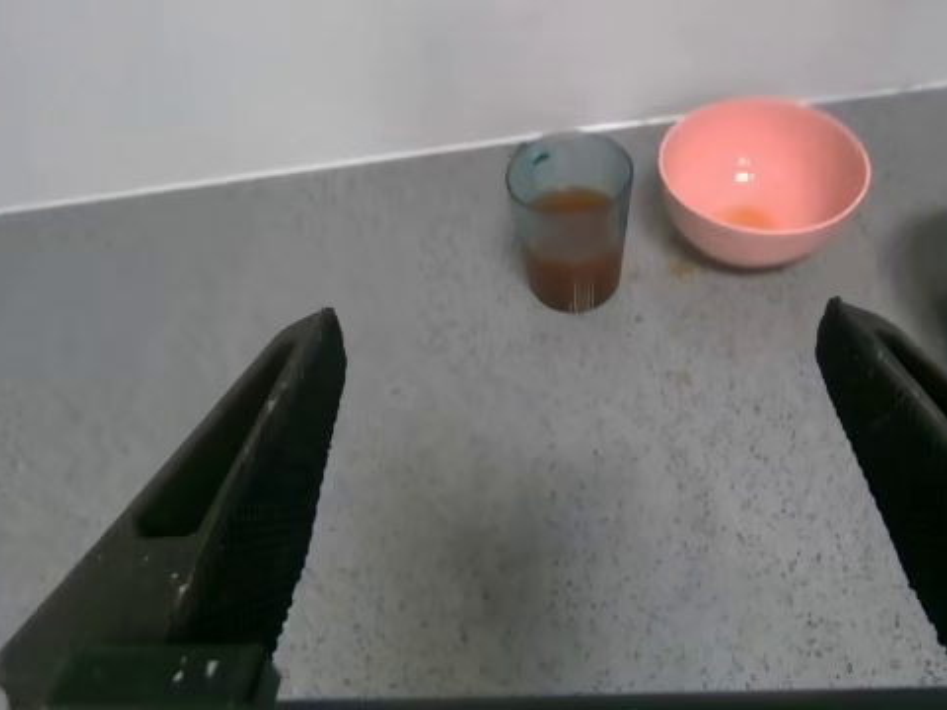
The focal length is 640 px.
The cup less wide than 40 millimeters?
no
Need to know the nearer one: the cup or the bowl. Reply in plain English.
The cup is the nearer one.
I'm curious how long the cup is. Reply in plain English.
127 millimeters.
